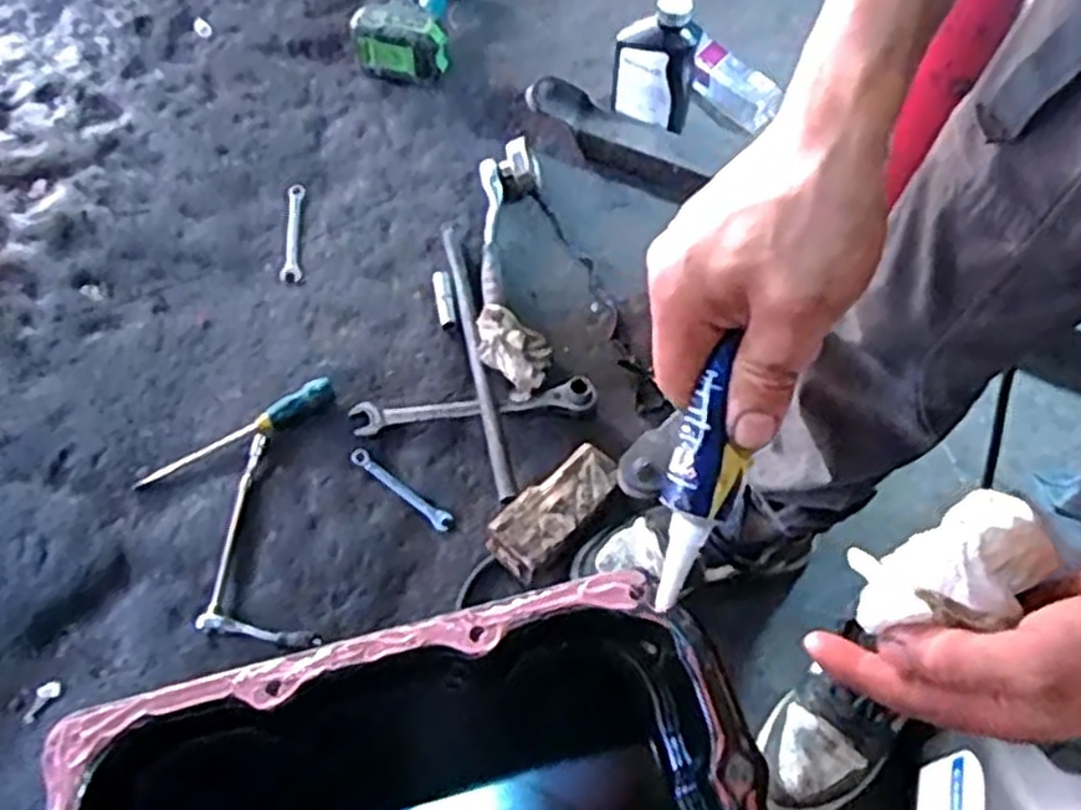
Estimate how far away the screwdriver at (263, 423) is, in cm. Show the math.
Edge pixels: (137, 488), (331, 382)
Physical size parallel to the image plane: about 25.2 cm
Size in pixels = sqrt((331 - 137)^2 + (488 - 382)^2) = 221 px
Focal length: about 900 px
Depth = focal length * physical size / size in pixels = 900 * 25.2 / 221 = 102.6 cm
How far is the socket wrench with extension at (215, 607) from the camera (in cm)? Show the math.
Edge pixels: (255, 433), (311, 647)
Physical size parallel to the image plane: about 23.4 cm
Size in pixels = sqrt((311 - 255)^2 + (647 - 433)^2) = 221 px
Depth = focal length * physical size / size in pixels = 900 * 23.4 / 221 = 95.3 cm
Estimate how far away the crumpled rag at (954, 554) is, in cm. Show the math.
Edge pixels: (857, 623), (1049, 532)
Physical size parallel to the image plane: about 9.0 cm
Size in pixels = sqrt((1049 - 857)^2 + (623 - 532)^2) = 212 px
Depth = focal length * physical size / size in pixels = 900 * 9.0 / 212 = 38.2 cm
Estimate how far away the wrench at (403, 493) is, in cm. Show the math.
Edge pixels: (351, 453), (453, 529)
Physical size parallel to the image plane: about 14.4 cm
Size in pixels = sqrt((453 - 351)^2 + (529 - 453)^2) = 127 px
Depth = focal length * physical size / size in pixels = 900 * 14.4 / 127 = 102.0 cm
